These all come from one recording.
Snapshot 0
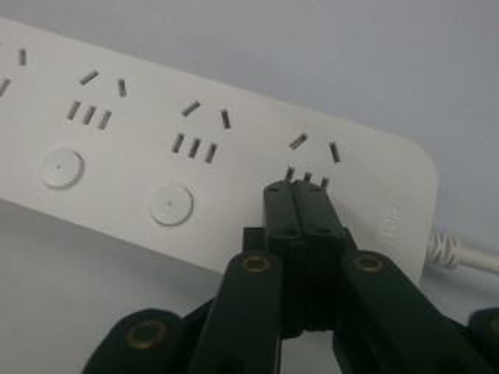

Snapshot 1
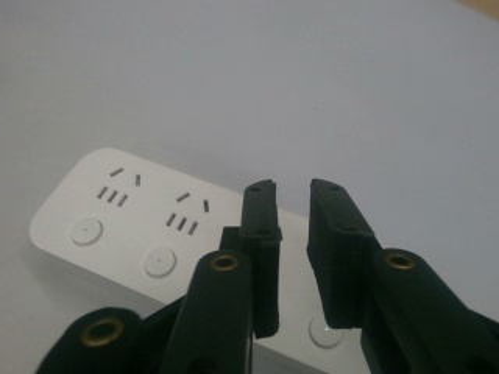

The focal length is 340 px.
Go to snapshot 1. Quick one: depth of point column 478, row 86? 28.9 centimeters
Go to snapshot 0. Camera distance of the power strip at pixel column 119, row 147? 12.3 centimeters
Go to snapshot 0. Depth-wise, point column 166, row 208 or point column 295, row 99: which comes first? point column 166, row 208
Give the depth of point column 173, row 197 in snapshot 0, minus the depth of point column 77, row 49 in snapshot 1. -17.3 centimeters
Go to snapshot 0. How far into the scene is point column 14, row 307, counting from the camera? 13.8 centimeters
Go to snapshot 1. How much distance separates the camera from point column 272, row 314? 8.1 centimeters
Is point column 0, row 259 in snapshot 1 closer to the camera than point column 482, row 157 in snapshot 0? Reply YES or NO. NO
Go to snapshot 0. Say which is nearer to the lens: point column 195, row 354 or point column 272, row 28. point column 195, row 354
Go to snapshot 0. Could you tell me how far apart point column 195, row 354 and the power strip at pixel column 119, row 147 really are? 9.2 centimeters
